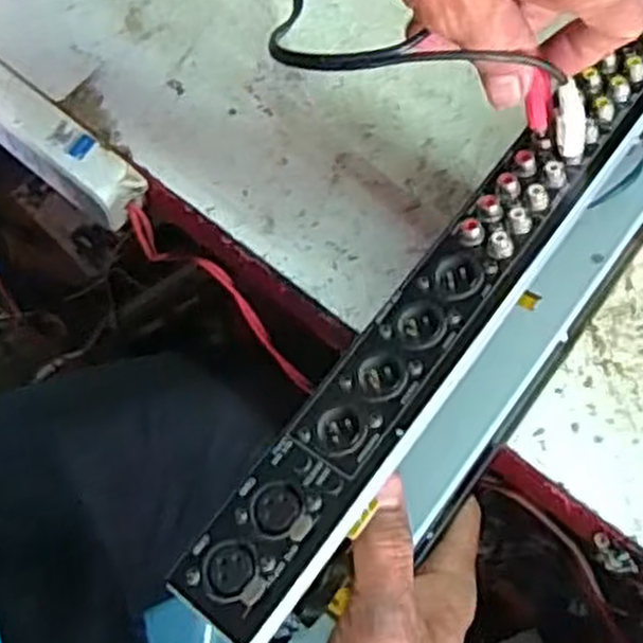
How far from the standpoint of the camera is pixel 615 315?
0.467 metres

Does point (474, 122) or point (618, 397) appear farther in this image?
point (474, 122)

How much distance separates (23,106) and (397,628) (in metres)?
0.357

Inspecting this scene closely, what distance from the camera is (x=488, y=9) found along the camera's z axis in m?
0.293

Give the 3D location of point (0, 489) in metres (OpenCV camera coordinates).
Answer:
(-0.219, 0.114, 0.579)

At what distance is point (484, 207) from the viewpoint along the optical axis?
0.362 meters

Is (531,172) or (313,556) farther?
(531,172)

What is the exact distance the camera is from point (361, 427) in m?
0.328

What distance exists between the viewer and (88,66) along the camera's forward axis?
1.657 feet

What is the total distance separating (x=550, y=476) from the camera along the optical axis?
0.437 meters

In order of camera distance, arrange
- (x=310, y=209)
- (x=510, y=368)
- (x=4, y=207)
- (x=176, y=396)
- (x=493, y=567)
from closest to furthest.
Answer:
1. (x=510, y=368)
2. (x=310, y=209)
3. (x=176, y=396)
4. (x=493, y=567)
5. (x=4, y=207)

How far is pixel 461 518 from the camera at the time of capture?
0.409m

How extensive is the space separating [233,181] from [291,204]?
0.036 m

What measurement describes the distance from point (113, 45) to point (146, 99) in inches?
1.78

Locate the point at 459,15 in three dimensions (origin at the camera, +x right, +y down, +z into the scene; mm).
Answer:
(48, -106, 292)

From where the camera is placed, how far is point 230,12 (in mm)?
523

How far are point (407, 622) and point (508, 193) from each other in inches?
7.16

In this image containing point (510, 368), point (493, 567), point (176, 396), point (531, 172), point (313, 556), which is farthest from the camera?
point (493, 567)

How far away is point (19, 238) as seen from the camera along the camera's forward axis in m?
0.890

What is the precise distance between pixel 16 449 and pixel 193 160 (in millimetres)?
261

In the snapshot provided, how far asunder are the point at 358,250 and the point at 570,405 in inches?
5.44

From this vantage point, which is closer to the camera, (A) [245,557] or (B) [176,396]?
(A) [245,557]

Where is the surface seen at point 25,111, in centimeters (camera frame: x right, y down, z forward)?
(-17.6, -12.5, 49.3)
